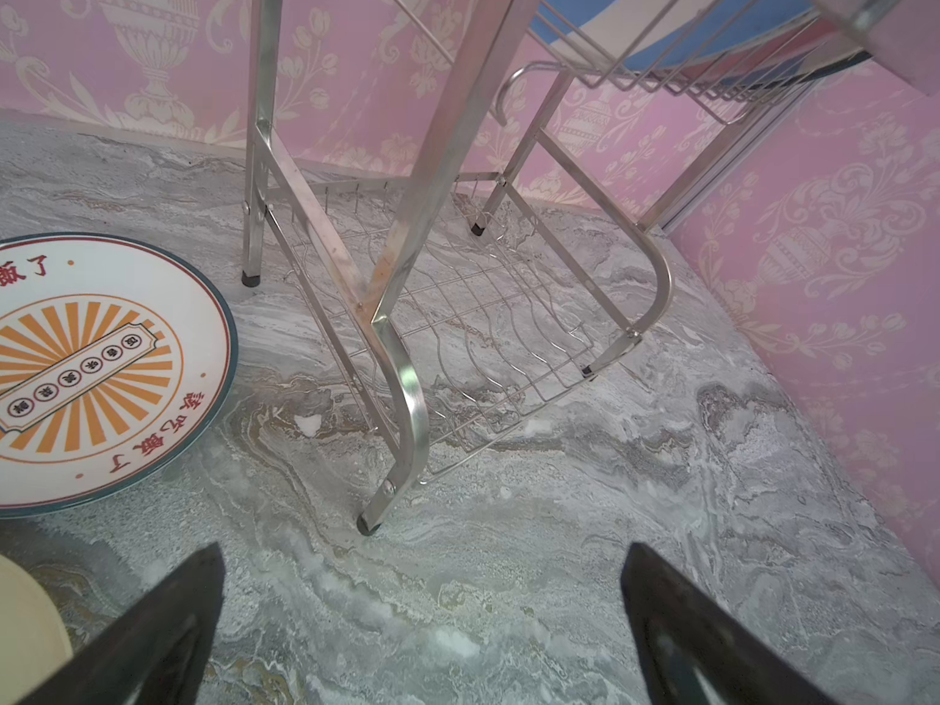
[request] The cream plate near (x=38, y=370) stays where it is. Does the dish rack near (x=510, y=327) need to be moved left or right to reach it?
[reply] left
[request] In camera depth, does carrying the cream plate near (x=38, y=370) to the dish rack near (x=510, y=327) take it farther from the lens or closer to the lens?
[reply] farther
